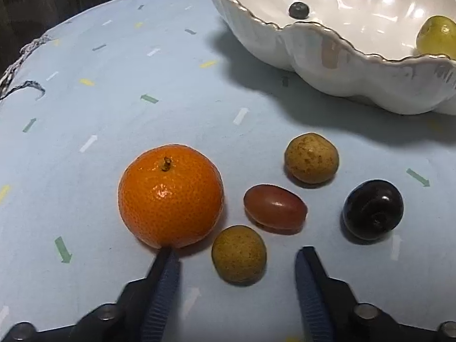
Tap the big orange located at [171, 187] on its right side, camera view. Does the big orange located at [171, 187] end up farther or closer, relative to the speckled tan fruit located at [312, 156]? farther
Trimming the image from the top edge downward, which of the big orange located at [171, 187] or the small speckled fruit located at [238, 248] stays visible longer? the small speckled fruit
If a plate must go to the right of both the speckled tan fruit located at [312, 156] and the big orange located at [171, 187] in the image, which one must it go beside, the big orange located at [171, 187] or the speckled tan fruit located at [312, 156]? the speckled tan fruit
